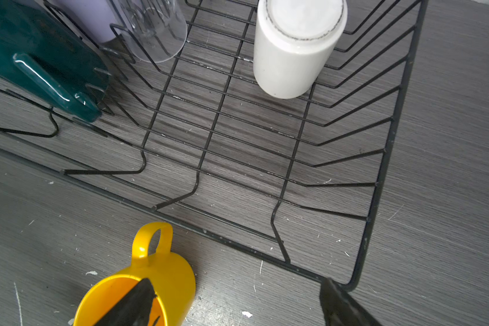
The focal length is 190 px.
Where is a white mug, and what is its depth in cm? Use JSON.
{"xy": [299, 27], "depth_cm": 17.3}
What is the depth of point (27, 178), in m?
0.282
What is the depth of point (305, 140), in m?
0.243
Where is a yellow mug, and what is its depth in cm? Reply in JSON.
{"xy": [169, 273], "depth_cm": 19.6}
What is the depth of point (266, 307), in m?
0.245
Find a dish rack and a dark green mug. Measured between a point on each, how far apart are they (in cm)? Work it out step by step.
Dish rack: pixel (192, 158), depth ≈ 27.0 cm
Dark green mug: pixel (23, 46), depth ≈ 17.4 cm
Gap in the image plane ≈ 15.5 cm
Depth gap = 27.0 − 17.4 = 9.6 cm
Total distance = √(gap in the image plane² + depth gap²) = √(15.5² + 9.6²) = 18.2 cm
